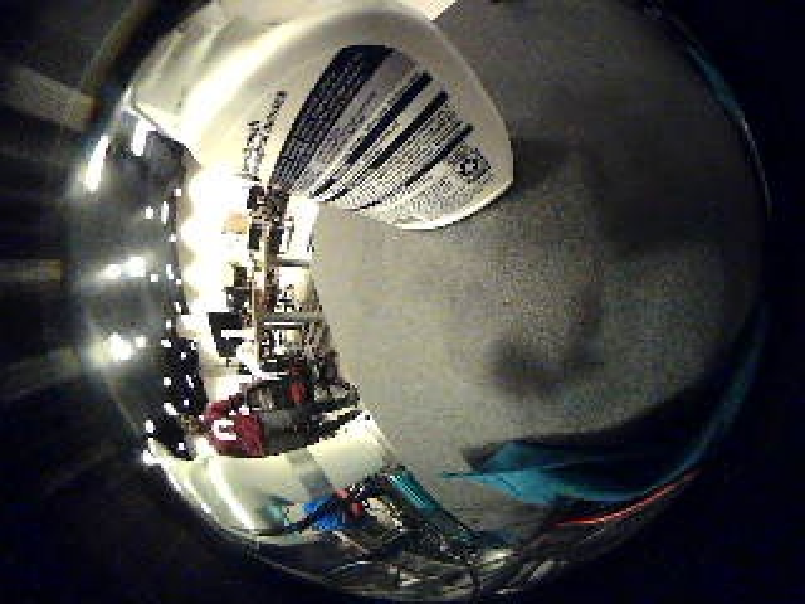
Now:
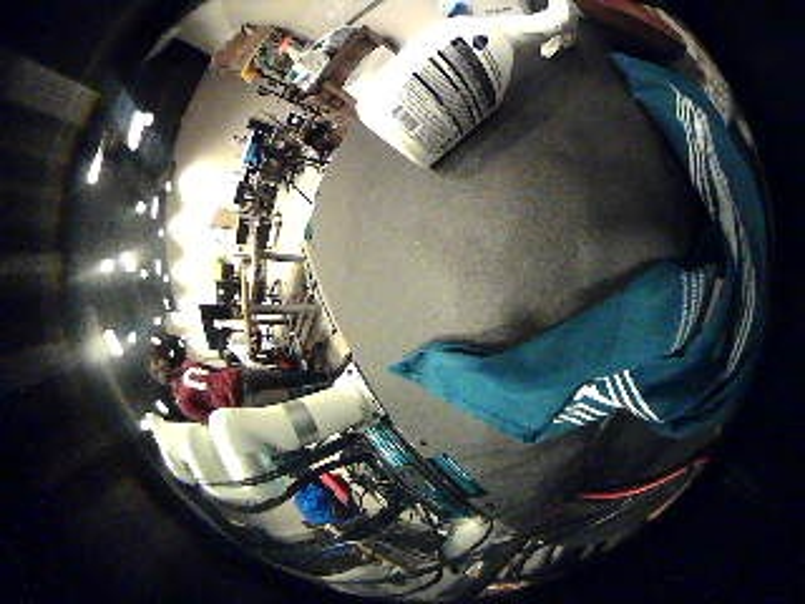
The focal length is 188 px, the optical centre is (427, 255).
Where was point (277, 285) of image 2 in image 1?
[290, 290]
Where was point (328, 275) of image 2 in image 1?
[333, 305]
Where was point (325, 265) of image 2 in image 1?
[330, 290]
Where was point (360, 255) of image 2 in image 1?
[379, 285]
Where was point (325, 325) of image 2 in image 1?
[338, 333]
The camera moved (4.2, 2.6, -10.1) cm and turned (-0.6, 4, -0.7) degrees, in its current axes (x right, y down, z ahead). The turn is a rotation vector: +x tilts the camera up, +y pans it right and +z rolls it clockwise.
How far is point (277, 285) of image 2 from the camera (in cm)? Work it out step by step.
In image 1: (290, 290)
Lens distortion: too large to triangulate
Depth: about 292.2 cm
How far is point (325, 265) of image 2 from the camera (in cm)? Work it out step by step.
In image 1: (330, 290)
Lens distortion: too large to triangulate
Depth: about 33.6 cm
